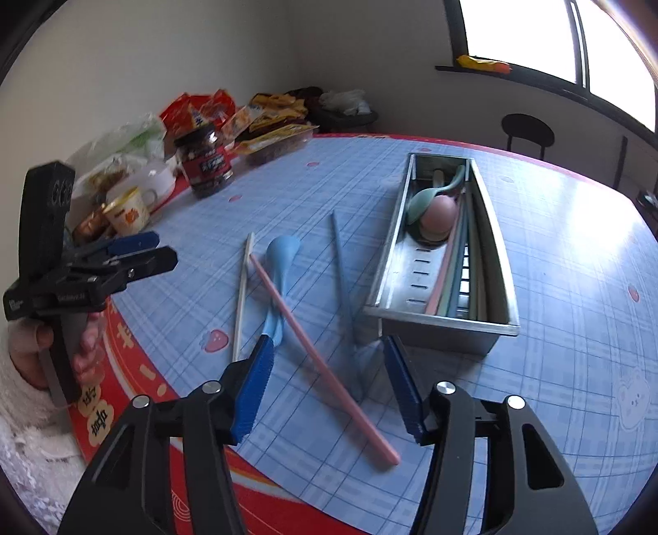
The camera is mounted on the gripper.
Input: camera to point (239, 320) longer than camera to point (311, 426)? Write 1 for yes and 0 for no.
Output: 1
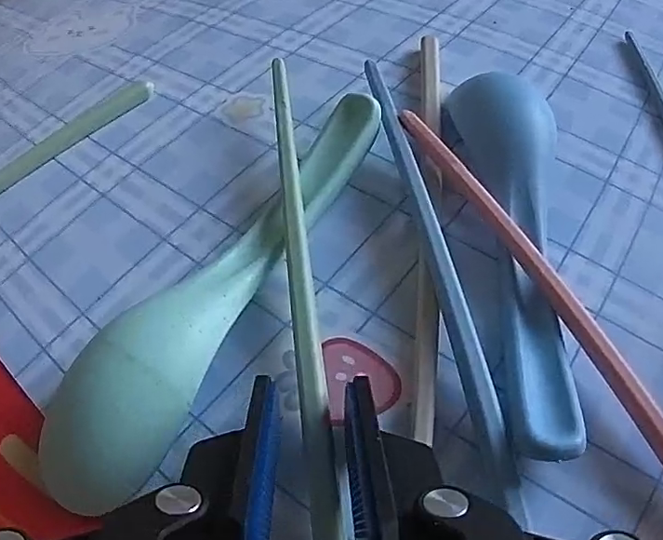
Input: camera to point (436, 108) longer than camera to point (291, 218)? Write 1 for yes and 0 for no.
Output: 1
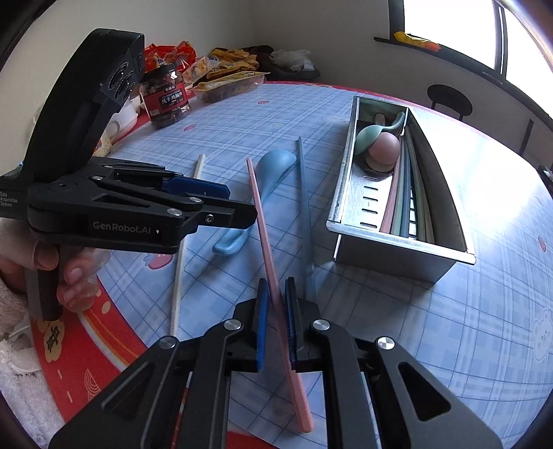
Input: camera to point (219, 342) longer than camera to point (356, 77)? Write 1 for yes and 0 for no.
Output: 0
